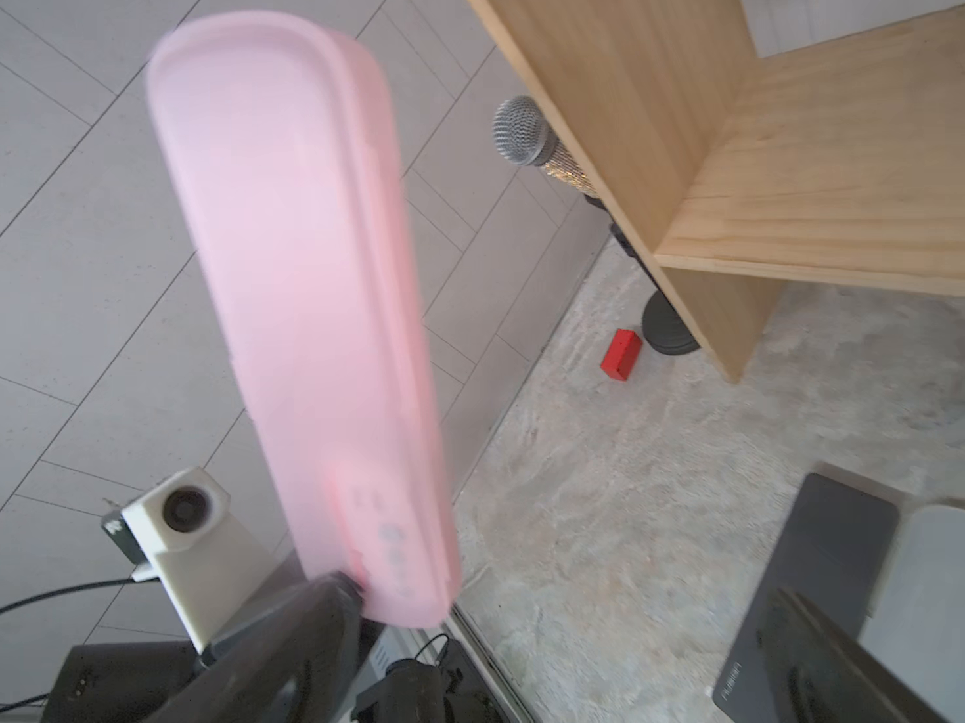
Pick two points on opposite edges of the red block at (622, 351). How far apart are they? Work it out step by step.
True size ≈ 6.4 cm
Edges: (611, 377), (633, 331)
Size in the image = √((633 - 611)² + (377 - 331)²) = 51 px
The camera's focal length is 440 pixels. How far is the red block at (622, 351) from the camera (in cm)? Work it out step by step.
Depth = focal length · true size / size in the image = 440 · 6.4 / 51 = 55.2 cm
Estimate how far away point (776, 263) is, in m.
0.28
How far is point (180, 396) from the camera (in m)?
0.53
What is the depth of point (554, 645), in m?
0.49
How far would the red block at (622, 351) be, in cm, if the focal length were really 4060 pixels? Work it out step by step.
Depth = focal length · true size / size in the image = 4060 · 6.4 / 51 = 509.5 cm
